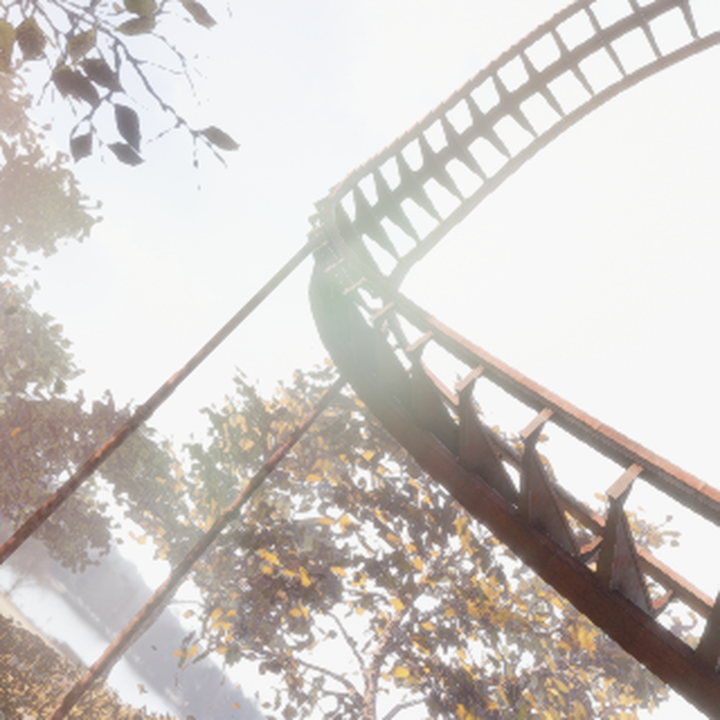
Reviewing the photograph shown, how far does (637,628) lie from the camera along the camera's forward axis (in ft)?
21.0

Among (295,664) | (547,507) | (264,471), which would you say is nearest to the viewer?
(547,507)

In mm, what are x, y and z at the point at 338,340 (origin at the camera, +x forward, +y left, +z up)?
(10739, 363, 359)

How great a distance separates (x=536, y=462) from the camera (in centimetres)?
698

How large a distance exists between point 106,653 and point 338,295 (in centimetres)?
573

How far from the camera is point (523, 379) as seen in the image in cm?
715

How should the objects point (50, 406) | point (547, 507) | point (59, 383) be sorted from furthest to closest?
point (50, 406)
point (59, 383)
point (547, 507)

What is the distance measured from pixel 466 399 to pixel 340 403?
101 feet

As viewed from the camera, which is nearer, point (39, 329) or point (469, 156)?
point (469, 156)

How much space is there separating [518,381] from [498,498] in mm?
1281

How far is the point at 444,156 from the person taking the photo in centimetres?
1685

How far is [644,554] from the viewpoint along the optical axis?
7896mm

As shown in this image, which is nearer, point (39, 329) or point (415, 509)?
point (415, 509)

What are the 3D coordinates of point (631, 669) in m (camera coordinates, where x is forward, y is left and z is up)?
(52.21, -17.39, -19.69)

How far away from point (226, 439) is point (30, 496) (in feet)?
59.9

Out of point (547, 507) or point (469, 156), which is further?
point (469, 156)

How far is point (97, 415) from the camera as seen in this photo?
206 feet

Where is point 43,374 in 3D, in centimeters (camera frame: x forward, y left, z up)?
(6587, 2991, -104)

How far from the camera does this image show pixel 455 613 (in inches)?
1759

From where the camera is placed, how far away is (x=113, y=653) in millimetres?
9805

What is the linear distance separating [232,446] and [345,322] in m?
61.2

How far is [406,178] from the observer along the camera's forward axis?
52.8 feet

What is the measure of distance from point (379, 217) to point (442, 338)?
818 cm
